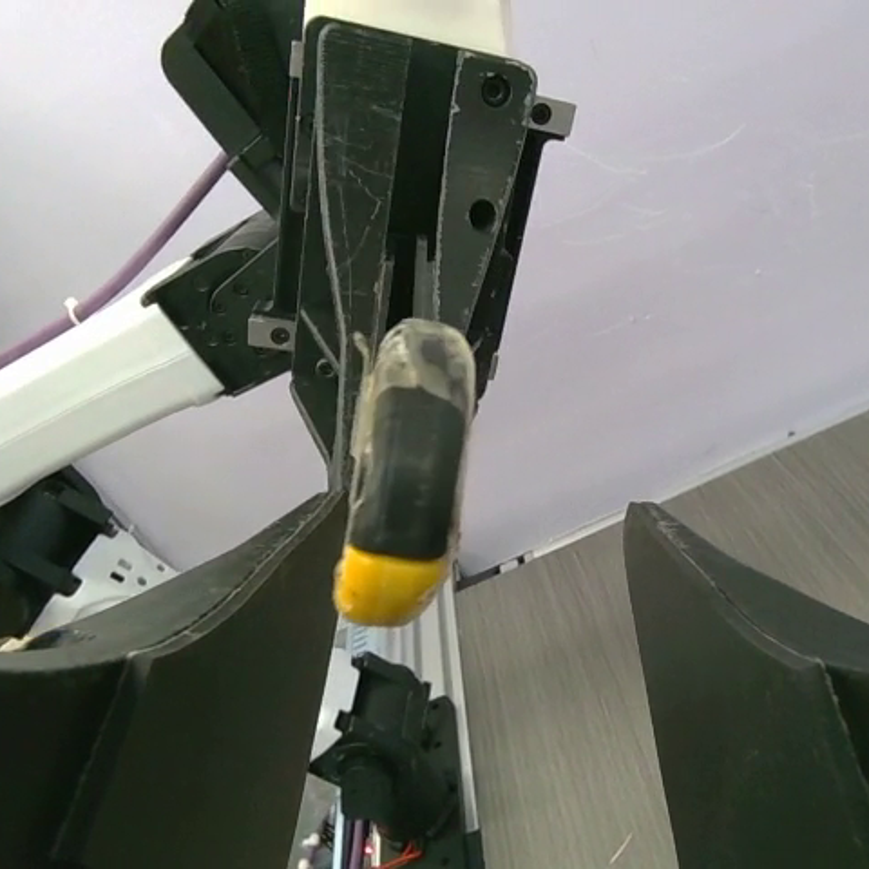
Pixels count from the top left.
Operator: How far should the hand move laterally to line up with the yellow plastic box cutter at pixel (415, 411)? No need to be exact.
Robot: 7 millimeters left
